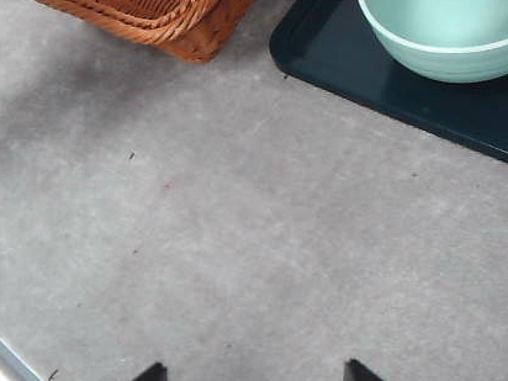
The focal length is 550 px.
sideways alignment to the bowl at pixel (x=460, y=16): 12.7 centimeters to the right
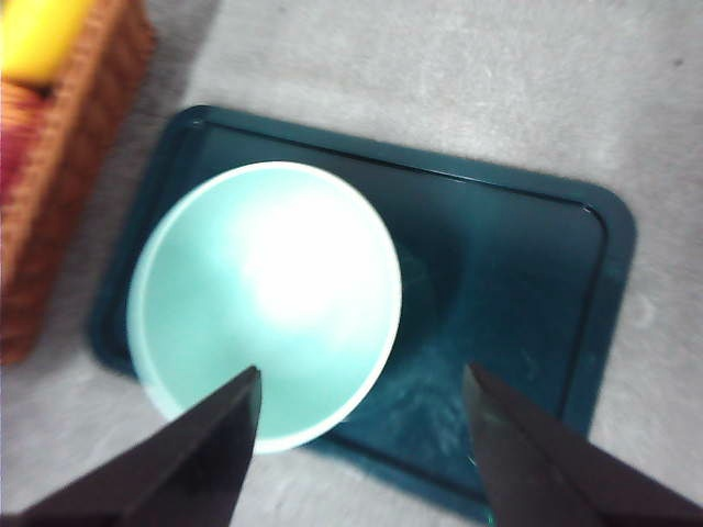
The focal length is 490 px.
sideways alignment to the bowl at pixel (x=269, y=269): 5.0 centimeters to the left
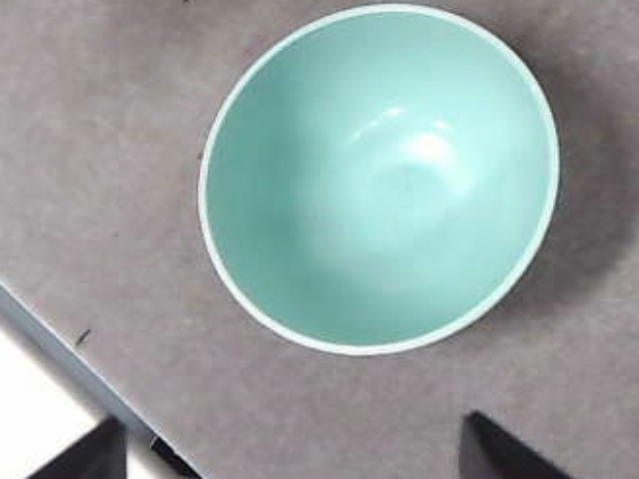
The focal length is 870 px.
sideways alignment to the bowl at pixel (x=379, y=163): 3.5 centimeters to the right
